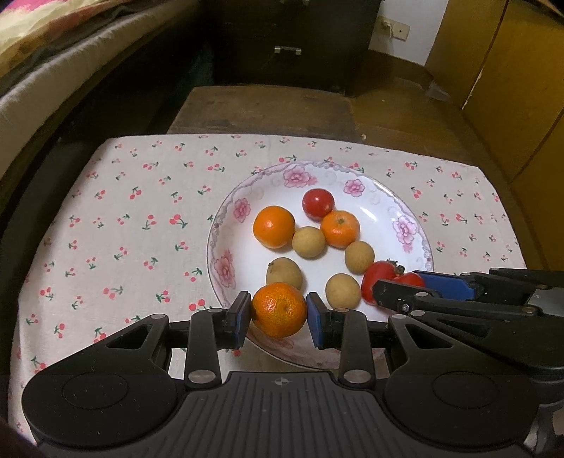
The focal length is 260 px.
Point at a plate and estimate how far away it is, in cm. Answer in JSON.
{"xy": [238, 261], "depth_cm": 20.8}
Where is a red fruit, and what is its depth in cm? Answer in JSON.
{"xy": [318, 202], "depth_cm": 22.9}
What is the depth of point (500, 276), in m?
0.132
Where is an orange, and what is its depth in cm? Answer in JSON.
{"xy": [279, 312], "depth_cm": 14.0}
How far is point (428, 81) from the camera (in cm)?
103.1
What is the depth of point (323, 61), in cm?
78.8
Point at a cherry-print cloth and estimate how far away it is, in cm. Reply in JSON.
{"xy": [120, 255], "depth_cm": 21.1}
